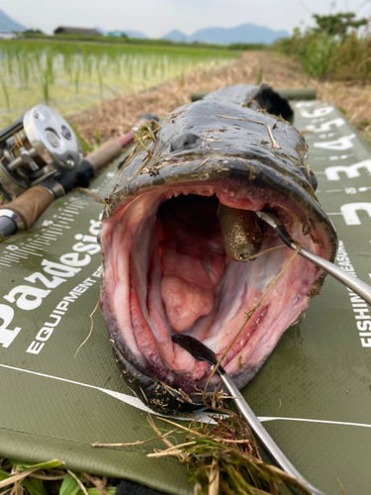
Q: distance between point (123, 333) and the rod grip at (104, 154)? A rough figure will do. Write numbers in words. Thirty-four centimetres
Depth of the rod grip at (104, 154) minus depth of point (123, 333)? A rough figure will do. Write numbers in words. Thirty-one centimetres
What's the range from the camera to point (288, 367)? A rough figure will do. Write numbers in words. Twenty-eight centimetres
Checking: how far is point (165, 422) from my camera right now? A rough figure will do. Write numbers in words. Twenty-four centimetres
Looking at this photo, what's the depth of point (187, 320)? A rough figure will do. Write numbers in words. Twenty-six centimetres
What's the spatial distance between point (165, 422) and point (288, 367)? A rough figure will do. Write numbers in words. Seven centimetres
